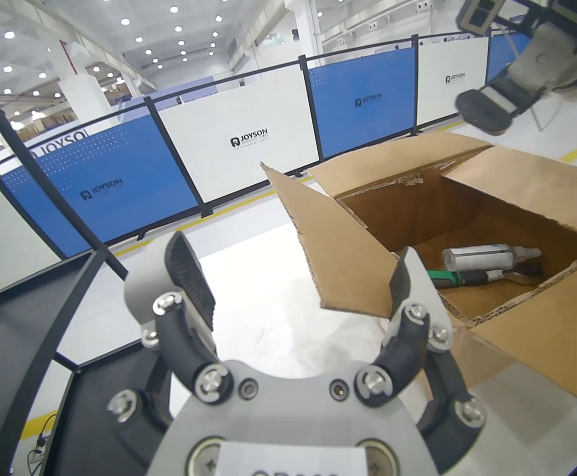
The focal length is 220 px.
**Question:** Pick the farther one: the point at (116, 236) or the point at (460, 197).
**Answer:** point at (116, 236)

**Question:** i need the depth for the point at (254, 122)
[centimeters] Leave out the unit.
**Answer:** 219

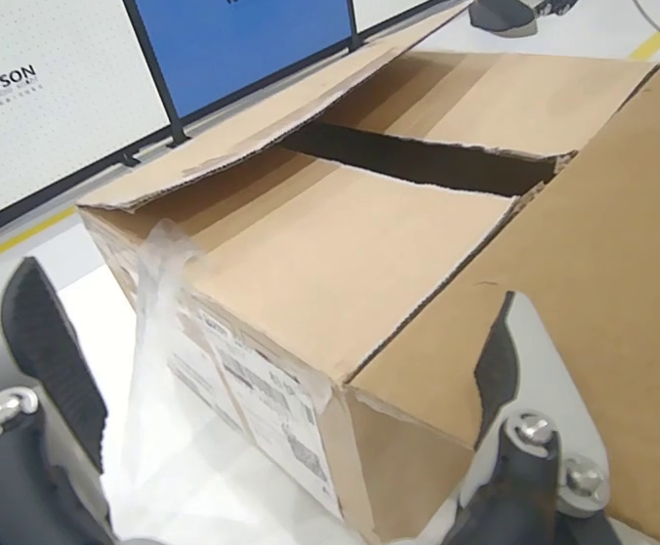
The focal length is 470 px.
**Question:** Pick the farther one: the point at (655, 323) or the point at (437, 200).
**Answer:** point at (437, 200)

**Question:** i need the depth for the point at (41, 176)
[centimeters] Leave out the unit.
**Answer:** 212

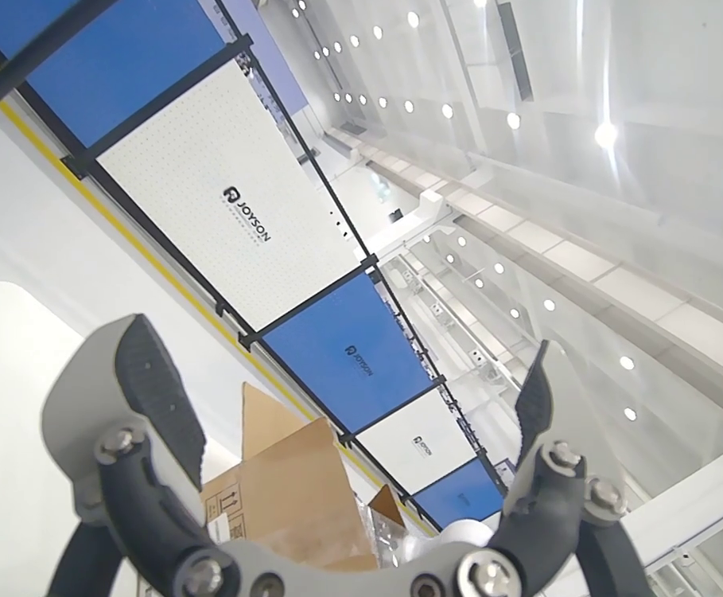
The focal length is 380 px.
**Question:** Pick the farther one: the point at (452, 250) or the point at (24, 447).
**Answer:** point at (452, 250)

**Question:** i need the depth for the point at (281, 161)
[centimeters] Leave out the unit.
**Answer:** 234

